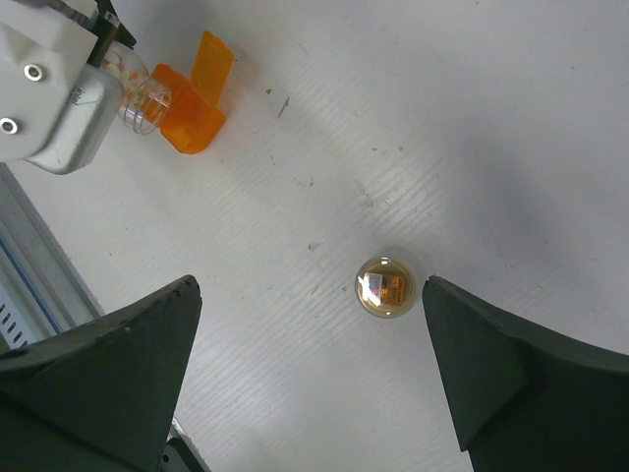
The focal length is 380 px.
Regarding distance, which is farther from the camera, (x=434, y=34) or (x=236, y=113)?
(x=236, y=113)

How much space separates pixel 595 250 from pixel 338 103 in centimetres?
17.5

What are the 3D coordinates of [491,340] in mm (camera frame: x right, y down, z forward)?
(43, 25, 93)

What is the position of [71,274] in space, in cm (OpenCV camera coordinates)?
(-22.1, 3.3, 34.3)

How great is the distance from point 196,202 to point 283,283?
3.66 inches

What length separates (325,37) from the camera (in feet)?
0.825

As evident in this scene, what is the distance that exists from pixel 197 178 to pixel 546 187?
235 mm

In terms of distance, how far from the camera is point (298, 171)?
0.264m

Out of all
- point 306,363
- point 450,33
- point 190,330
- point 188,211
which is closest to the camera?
point 190,330

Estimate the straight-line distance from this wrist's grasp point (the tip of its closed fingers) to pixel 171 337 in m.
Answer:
0.055

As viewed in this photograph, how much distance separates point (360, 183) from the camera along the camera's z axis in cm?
25.1

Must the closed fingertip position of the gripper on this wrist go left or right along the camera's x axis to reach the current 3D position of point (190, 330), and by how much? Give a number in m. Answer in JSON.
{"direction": "left", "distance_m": 0.044}

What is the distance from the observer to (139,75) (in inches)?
9.64

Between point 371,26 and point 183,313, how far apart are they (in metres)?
0.212

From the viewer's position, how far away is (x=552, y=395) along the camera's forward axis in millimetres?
69

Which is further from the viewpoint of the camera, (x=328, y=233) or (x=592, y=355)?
(x=328, y=233)

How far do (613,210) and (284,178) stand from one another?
0.196 metres

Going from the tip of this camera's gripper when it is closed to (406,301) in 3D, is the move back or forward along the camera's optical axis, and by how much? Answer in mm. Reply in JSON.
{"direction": "forward", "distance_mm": 84}

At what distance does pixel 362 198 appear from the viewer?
25.1 centimetres

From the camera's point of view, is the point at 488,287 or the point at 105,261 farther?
the point at 105,261

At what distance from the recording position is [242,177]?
0.278 m

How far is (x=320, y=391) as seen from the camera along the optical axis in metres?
0.270

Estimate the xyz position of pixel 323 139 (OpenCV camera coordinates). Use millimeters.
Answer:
(5, -67, 257)

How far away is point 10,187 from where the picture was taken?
0.359m

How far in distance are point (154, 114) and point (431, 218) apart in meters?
0.193

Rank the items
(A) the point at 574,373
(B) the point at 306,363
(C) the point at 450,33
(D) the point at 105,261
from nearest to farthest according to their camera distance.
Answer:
(A) the point at 574,373, (C) the point at 450,33, (B) the point at 306,363, (D) the point at 105,261

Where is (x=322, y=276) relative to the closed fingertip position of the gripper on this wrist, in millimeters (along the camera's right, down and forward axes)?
(6, 8, 114)
